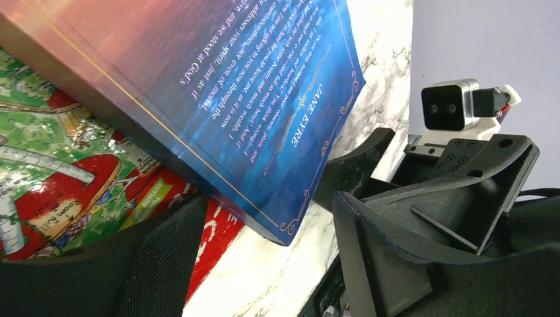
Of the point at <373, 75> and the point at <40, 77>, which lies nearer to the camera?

The point at <40, 77>

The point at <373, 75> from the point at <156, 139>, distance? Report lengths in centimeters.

31.3 centimeters

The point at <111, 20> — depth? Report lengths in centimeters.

8.1 centimeters

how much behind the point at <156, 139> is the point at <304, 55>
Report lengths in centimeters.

6.2 centimeters

